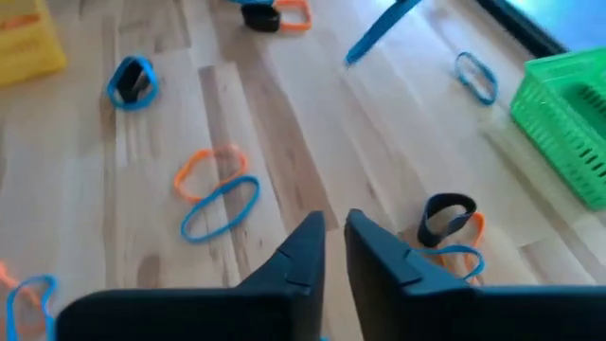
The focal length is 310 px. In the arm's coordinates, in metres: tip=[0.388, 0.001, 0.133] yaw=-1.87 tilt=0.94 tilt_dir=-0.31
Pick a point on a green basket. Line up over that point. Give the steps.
Green basket: pixel (559, 103)
Where the gripper would land: (320, 299)
Offset right in the picture ≈ 0.211 m
Offset up in the picture ≈ 0.152 m
Picture right, in the arm's axes = (cos(yaw), sin(yaw)) = (cos(-1.87), sin(-1.87)) = (-0.295, -0.956)
Picture up, in the arm's axes = (-sin(yaw), cos(yaw)) = (0.956, -0.295)
Move = offset right * picture right + offset up * picture up = 0.211 * (-0.295, -0.956) + 0.152 * (0.956, -0.295) = (0.083, -0.247) m
Goal = tip + move = (0.388, 0.001) + (0.083, -0.247) = (0.471, -0.246) m
Distance to move = sqrt(0.083^2 + (-0.247)^2) = 0.261 m
Lined up before the move (within 0.02 m)? 0.261 >= 0.02, so no
